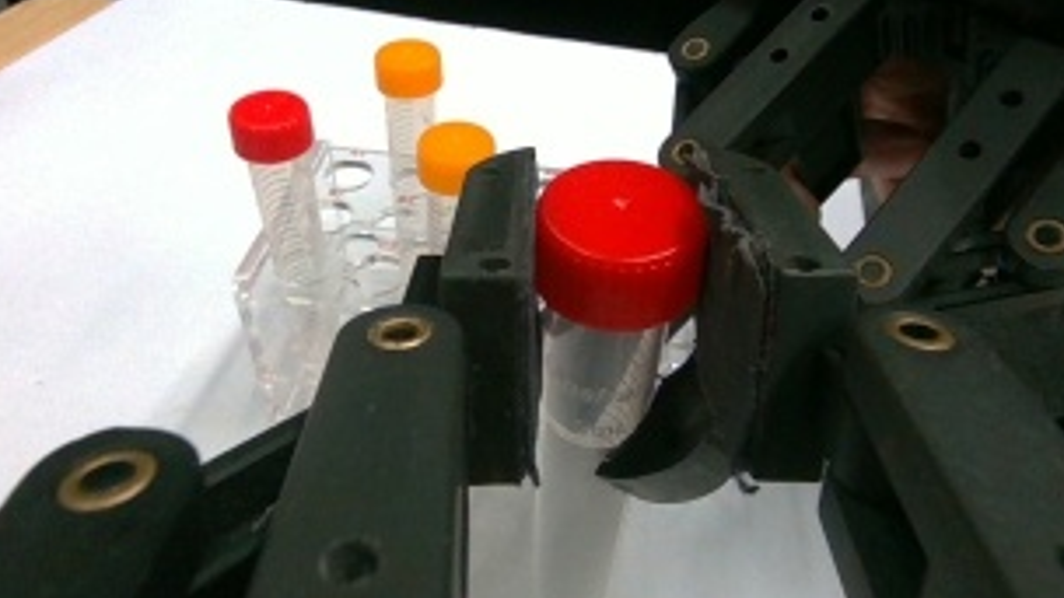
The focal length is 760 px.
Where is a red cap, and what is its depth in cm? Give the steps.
Pixel: (271, 110)
Edges: (231, 134), (310, 118)
Apparent size = √((310 - 231)² + (134 - 118)²) = 81 px
Physical size ≈ 2.0 cm
Distance = focal length · physical size / apparent size = 760 · 2.0 / 81 = 18.8 cm
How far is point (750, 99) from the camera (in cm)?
13.4
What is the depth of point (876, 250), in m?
0.109
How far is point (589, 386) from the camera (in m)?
0.092
